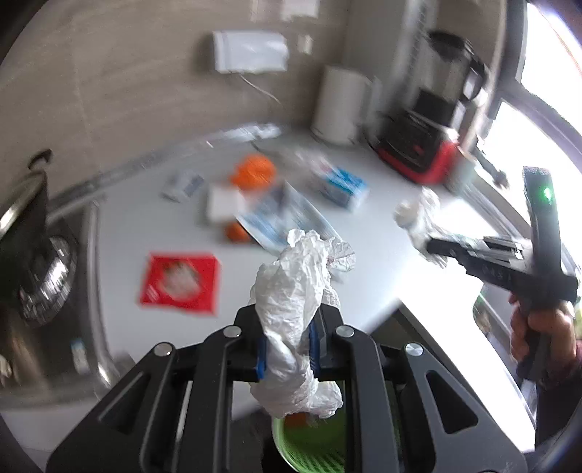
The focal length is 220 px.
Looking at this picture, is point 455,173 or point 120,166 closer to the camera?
point 120,166

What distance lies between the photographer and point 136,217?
37.2 centimetres

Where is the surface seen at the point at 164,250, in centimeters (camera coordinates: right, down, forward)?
(-20.2, 2.2, 33.1)

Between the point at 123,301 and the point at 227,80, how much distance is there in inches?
21.58

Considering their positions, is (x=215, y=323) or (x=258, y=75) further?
(x=258, y=75)

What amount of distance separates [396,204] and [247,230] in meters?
0.352

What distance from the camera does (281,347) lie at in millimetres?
78

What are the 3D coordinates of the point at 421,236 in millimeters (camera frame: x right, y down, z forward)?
(142, 0, 206)

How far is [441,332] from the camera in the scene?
0.274 metres

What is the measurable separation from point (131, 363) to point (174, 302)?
0.366 ft

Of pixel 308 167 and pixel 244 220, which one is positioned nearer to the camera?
pixel 244 220

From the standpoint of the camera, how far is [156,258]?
31.3 centimetres

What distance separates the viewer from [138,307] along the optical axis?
259 mm

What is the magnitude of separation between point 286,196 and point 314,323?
0.359 meters

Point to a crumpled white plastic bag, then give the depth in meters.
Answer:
(296, 313), 0.085 meters

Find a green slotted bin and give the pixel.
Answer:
[309, 447]

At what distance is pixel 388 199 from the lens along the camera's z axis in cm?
48.8

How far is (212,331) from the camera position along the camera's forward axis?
25.8 centimetres

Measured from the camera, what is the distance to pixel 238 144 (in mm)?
596
